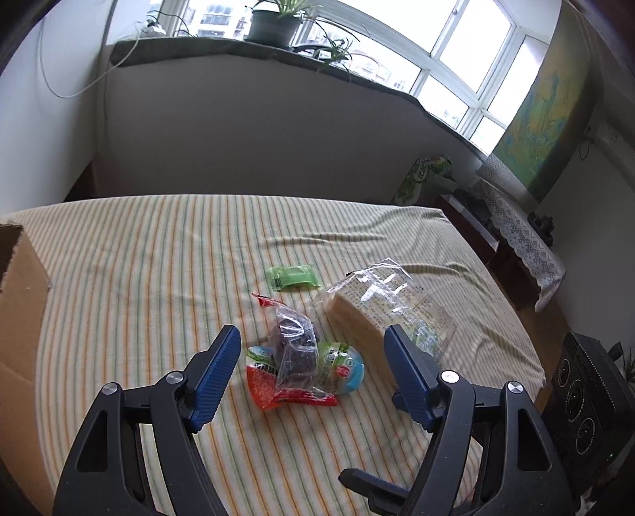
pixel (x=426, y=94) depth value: 133.9cm
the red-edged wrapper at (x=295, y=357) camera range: 14.1cm
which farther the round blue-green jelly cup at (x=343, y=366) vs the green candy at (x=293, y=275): The green candy
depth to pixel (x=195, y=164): 59.1cm
